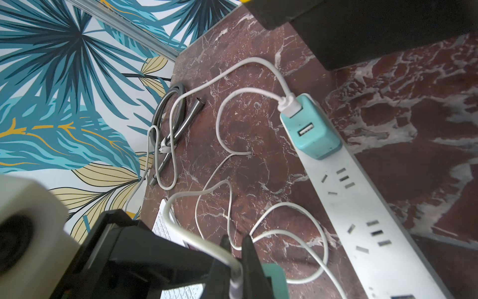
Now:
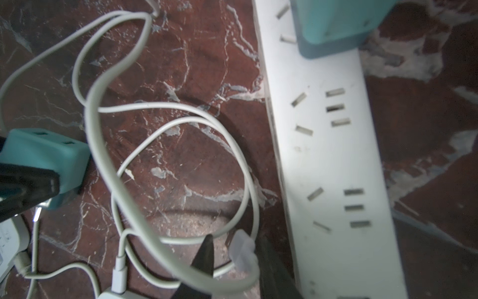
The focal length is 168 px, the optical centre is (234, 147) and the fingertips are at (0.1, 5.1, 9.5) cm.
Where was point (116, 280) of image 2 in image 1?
out of view
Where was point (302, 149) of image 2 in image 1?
[334, 204]
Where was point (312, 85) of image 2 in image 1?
[328, 170]
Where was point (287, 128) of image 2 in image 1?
[324, 194]
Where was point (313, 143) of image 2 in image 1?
[339, 199]
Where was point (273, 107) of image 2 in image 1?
[313, 185]
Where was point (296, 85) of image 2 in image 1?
[320, 171]
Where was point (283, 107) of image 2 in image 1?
[318, 184]
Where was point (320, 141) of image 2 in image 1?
[342, 197]
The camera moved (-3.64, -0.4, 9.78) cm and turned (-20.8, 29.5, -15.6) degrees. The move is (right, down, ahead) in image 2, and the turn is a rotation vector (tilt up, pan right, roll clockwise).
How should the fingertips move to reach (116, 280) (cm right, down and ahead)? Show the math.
Same point in image 1: out of view, so can't triangulate
Depth by eye ≈ 12.4 cm
Right of the camera ≈ -8.8 cm
Down from the camera ≈ 9.2 cm
Offset = (right, down, depth) - fingertips = (-8.8, 9.2, 12.4) - (0.1, 5.1, 9.5) = (-8.9, 4.1, 2.9) cm
Is that point where the fingertips would close? no
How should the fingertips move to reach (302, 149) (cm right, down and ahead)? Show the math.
Same point in image 1: (334, 204)
Lens distortion: small
Corrected for the turn = (334, 204) rotated by (20.8, -29.5, 15.6) degrees = (228, 147)
Shift in x = 228 - 302 = -74 px
Pixels from centre = 228 - 234 = -6 px
Depth = (focal length × move right - pixels from centre × move ahead) / shift = (168 × (-3.64) - (-6) × 9.78) / (-74) = (-611.52 - (-58.68)) / (-74) = -552.84 / (-74) = 7.5 cm
Right of the camera = (x - centre x) × depth / focal length = (302 - 234) × 7.5 / 168 = 3.0 cm
Down from the camera = (y - centre y) × depth / focal length = (149 - 147) × 7.5 / 168 = 0.1 cm
Offset = (right, down, depth) - fingertips = (3.0, 0.1, 7.5) - (0.1, 5.1, 9.5) = (2.9, -5.0, -2.0) cm
Is that point where the fingertips would close? no
